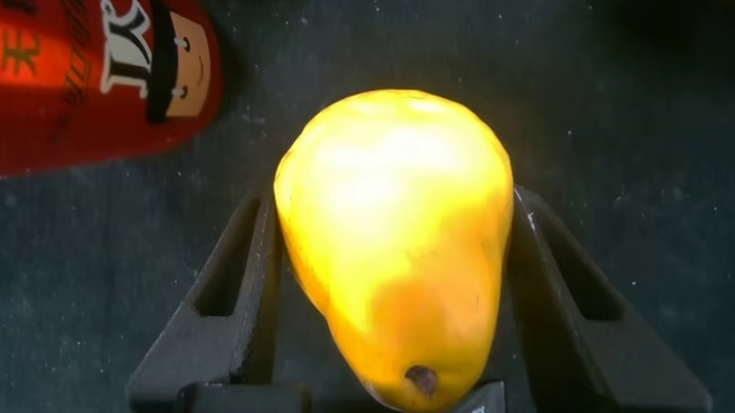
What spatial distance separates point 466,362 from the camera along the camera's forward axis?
8.5 cm

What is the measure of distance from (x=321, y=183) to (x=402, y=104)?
30 millimetres

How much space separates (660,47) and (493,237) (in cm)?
9.0

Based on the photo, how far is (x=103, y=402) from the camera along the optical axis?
165mm

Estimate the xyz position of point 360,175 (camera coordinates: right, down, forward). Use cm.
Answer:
(-0.2, -0.7, 9.3)

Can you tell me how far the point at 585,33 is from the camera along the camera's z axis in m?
0.123

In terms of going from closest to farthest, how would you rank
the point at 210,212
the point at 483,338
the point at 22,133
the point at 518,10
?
the point at 22,133 → the point at 483,338 → the point at 518,10 → the point at 210,212

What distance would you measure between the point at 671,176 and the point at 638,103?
2.8 cm

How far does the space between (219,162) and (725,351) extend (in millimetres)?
198

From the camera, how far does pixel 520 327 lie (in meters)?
0.109

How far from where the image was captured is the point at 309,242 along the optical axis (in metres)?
0.097

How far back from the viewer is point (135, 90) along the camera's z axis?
83 millimetres

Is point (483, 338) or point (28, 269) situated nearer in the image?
point (483, 338)

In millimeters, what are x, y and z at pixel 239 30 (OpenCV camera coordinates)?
(-42, -57, 128)

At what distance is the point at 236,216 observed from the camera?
11.3 centimetres

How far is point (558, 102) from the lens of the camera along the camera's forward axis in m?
0.128

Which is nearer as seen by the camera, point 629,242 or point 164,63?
point 164,63
